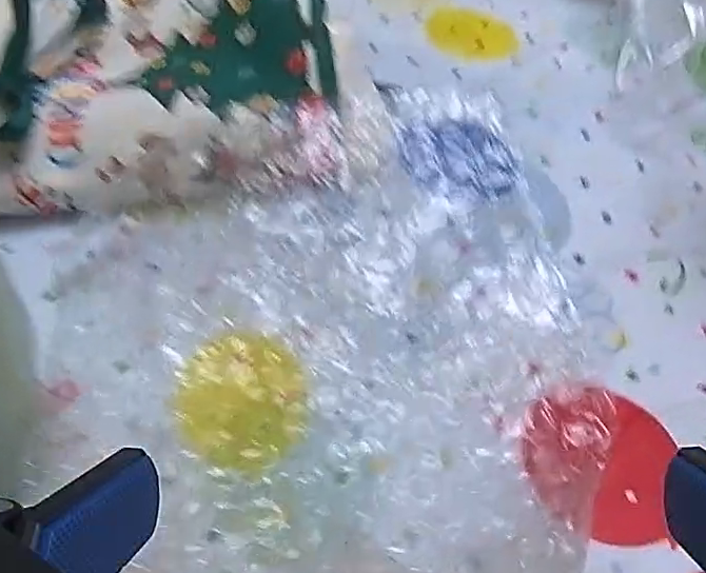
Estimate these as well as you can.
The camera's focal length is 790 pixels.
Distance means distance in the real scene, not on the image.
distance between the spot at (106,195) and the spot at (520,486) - 16.3 cm
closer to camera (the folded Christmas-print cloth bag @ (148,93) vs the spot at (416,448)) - the spot at (416,448)
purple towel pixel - purple towel not visible
